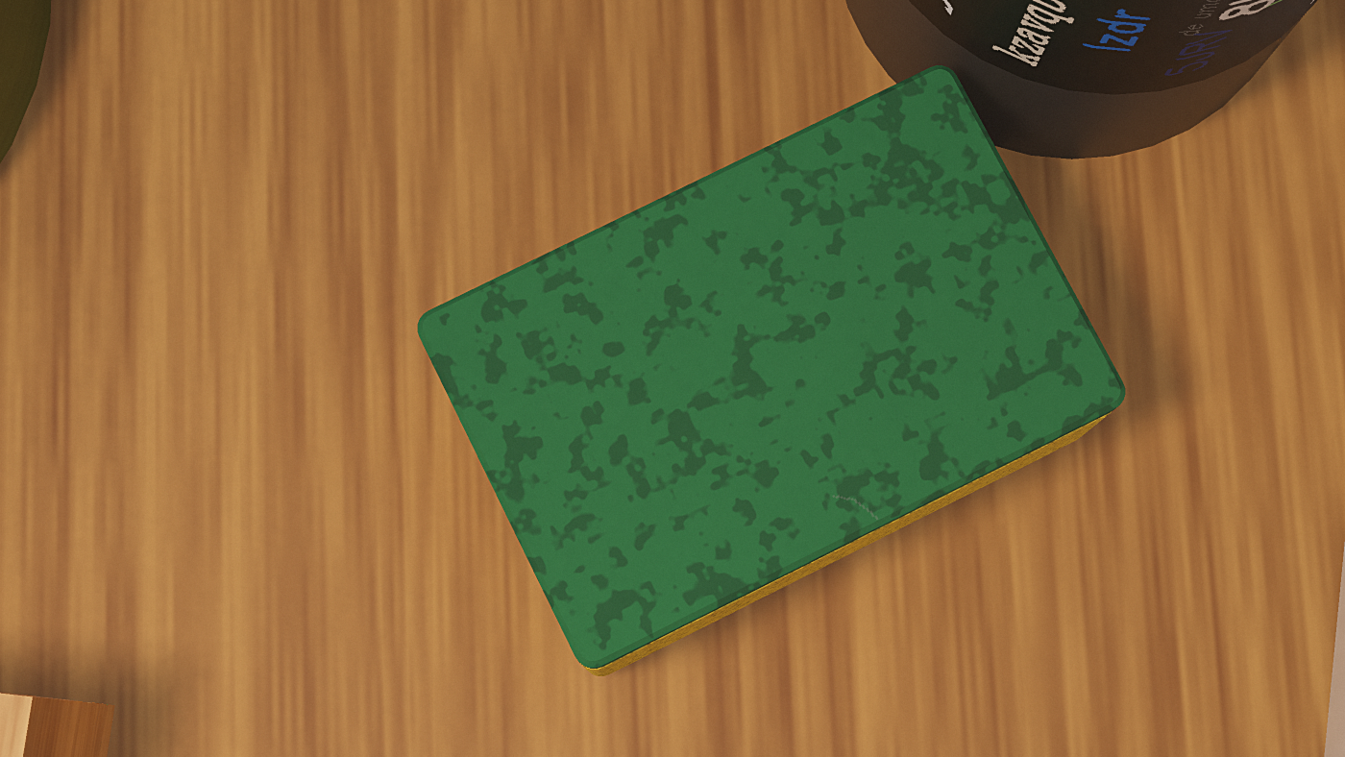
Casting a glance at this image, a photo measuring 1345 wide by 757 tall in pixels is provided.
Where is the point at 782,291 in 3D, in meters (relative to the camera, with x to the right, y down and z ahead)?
(0.018, -0.014, 0.360)

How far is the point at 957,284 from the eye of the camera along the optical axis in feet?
1.18

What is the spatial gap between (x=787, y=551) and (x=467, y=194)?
0.10 metres

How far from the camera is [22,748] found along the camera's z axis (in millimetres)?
337

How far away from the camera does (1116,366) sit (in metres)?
0.40

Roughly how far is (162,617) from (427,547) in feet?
0.16

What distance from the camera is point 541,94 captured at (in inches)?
16.02

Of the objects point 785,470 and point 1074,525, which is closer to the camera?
point 785,470

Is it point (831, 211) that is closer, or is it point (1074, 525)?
point (831, 211)

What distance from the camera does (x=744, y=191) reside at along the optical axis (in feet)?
1.19

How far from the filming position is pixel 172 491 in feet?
1.29

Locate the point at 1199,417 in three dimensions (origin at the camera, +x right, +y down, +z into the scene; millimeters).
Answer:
(96, 7, 396)

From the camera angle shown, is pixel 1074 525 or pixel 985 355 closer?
pixel 985 355

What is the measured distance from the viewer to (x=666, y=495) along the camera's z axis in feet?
1.16

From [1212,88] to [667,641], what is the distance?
0.13m

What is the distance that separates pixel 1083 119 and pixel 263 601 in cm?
16.8

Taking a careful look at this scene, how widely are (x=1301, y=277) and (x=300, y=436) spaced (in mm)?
185

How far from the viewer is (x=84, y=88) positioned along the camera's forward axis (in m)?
0.41

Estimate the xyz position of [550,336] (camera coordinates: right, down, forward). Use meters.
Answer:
(-0.020, -0.007, 0.359)

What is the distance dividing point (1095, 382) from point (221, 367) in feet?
0.52

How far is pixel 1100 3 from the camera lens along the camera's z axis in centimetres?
32.5
